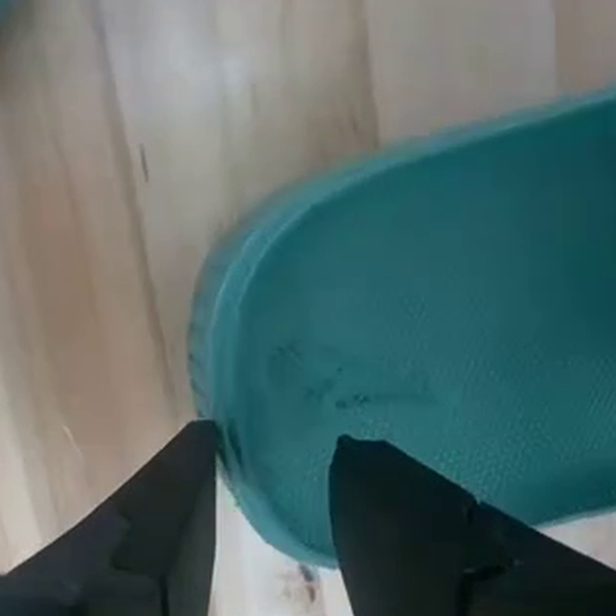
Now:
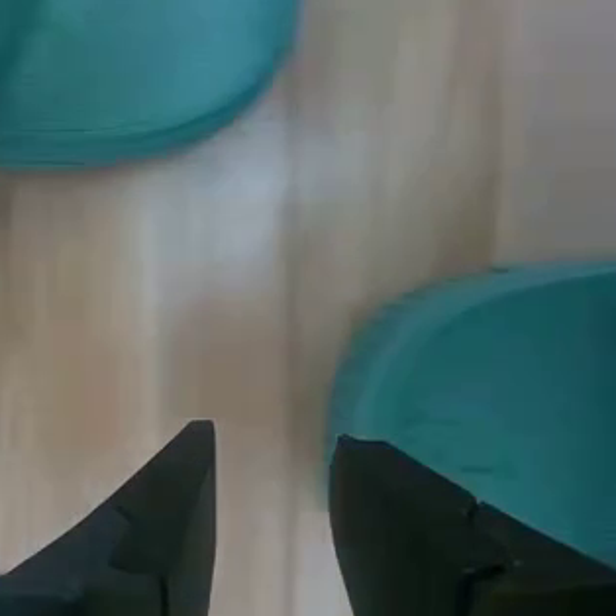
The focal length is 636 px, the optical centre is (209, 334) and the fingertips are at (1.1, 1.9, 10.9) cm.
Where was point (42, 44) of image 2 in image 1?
out of view
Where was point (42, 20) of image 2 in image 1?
out of view
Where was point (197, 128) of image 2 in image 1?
out of view
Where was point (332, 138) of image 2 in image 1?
[148, 14]
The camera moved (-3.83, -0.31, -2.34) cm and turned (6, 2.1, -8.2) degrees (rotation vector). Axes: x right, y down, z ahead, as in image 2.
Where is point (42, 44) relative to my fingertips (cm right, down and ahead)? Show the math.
Match in image 1: out of view, so can't triangulate
Depth: about 10.5 cm
Right of the camera = (x - centre x) * depth / focal length = (42 - 209) * 10.5 / 636 = -2.8 cm
Down from the camera = (y - centre y) * depth / focal length = (44 - 334) * 10.5 / 636 = -4.8 cm
Offset = (right, down, depth) - fingertips = (-2.8, -4.8, 10.5) - (1.1, 1.9, 10.9) = (-3.9, -6.7, -0.4) cm
If I closed now, would that point be between the fingertips? no
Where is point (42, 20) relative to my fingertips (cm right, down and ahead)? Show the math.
Match in image 1: out of view, so can't triangulate
Depth: about 10.3 cm
Right of the camera = (x - centre x) * depth / focal length = (42 - 209) * 10.3 / 636 = -2.7 cm
Down from the camera = (y - centre y) * depth / focal length = (20 - 334) * 10.3 / 636 = -5.1 cm
Offset = (right, down, depth) - fingertips = (-2.7, -5.1, 10.3) - (1.1, 1.9, 10.9) = (-3.8, -7.0, -0.6) cm
If I closed now, would that point be between the fingertips? no
